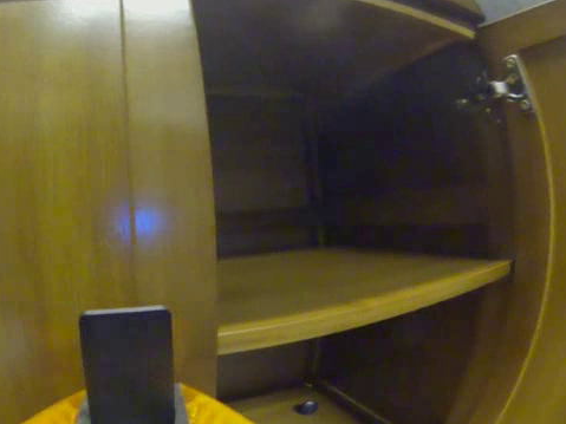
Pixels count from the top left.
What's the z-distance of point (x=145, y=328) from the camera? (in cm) 10.4 cm.
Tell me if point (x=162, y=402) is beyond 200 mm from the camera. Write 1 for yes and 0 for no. 0
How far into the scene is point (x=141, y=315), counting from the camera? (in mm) 103 mm.
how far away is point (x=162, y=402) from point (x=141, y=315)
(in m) 0.035 m.
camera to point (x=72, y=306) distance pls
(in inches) 5.9 in.
